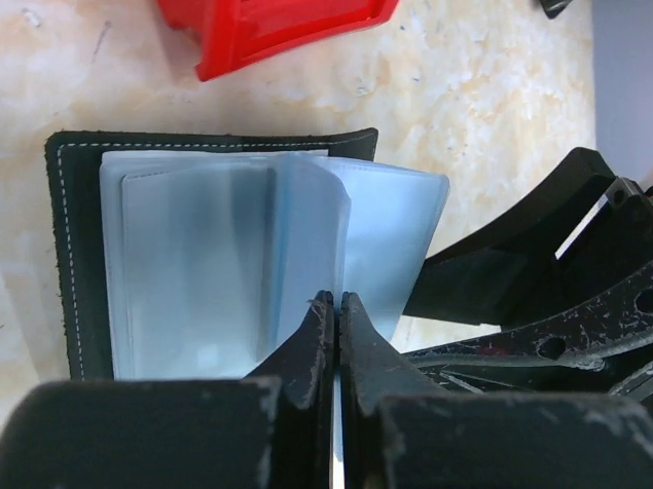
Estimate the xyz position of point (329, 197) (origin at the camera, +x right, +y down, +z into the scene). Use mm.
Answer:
(1, -16, 150)

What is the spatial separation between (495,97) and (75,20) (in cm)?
32.6

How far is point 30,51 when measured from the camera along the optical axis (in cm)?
15.5

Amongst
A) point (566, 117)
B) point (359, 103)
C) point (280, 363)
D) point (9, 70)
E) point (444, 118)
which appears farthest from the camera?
point (566, 117)

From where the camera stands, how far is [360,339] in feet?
0.340

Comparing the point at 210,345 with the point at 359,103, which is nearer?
the point at 210,345

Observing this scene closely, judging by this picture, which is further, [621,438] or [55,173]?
[55,173]

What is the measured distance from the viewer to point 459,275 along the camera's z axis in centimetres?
20.1

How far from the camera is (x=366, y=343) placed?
0.100 metres

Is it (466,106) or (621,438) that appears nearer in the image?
(621,438)

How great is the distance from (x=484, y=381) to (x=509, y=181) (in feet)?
0.928

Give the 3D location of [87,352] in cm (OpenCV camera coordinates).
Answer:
(-9.0, 4.1, 16.8)

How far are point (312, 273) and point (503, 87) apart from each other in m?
0.319

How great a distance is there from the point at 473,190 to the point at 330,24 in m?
0.209

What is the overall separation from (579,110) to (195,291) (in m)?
0.525

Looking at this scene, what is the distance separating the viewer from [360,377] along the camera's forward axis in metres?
0.081

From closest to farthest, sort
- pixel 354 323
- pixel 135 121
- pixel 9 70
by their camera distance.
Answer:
1. pixel 354 323
2. pixel 9 70
3. pixel 135 121

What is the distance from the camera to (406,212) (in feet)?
0.541

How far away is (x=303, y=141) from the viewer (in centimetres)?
23.0

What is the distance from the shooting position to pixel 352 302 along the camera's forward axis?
0.442 ft

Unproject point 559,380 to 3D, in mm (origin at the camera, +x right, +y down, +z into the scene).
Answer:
(87, 51, 161)

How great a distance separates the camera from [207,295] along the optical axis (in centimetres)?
18.9

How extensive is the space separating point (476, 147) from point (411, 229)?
22.8 cm
